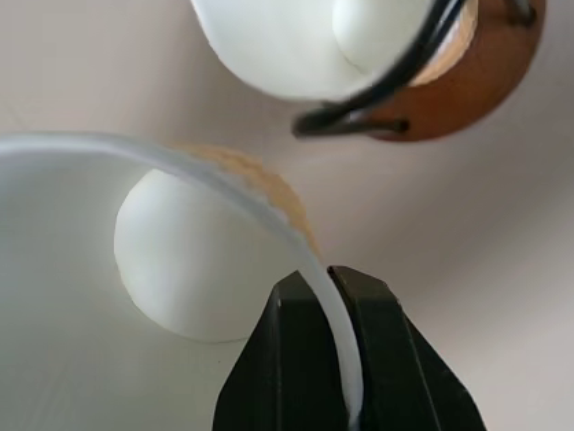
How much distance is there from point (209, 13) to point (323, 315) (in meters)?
0.121

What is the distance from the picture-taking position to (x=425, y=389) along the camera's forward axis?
63 mm

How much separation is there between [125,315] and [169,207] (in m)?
0.030

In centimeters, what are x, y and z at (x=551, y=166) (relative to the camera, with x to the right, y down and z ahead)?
(11.0, -2.0, 23.1)

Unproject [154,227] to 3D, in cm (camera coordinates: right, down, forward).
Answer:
(-3.5, 0.3, 14.0)

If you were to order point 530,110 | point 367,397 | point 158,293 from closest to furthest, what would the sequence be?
point 367,397, point 158,293, point 530,110

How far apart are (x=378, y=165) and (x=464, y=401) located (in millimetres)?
204

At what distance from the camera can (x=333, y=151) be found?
26.8cm

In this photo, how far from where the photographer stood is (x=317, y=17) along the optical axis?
0.778ft

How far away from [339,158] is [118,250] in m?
0.150

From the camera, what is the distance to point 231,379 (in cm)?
6.7

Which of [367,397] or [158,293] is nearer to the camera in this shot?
[367,397]

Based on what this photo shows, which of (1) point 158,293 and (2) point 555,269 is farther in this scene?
(2) point 555,269

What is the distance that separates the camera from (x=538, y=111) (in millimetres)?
230

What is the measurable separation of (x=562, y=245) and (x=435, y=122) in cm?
7.5

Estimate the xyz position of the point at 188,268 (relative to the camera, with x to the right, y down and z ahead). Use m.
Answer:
(-0.026, 0.014, 0.141)

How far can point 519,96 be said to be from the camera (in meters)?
0.232

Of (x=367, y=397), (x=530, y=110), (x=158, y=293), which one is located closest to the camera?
(x=367, y=397)

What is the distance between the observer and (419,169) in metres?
0.253

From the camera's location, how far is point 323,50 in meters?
0.241

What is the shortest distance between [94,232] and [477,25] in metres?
0.174

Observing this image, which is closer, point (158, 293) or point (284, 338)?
point (284, 338)

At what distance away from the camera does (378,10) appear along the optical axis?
24.3cm
